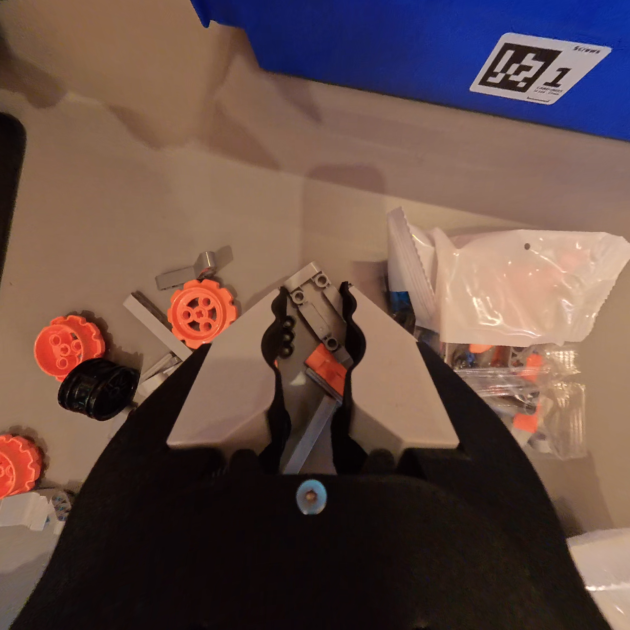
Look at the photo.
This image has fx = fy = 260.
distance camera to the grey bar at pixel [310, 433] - 15.2 centimeters.
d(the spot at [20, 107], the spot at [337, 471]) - 29.7 centimeters.
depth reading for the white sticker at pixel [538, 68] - 11.3 centimeters.
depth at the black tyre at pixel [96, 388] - 13.8 centimeters.
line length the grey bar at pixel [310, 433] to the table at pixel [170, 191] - 16.7 centimeters.
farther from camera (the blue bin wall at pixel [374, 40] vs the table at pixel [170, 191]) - The table.
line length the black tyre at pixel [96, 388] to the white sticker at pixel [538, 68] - 25.5 centimeters.
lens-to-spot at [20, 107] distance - 16.5 centimeters.
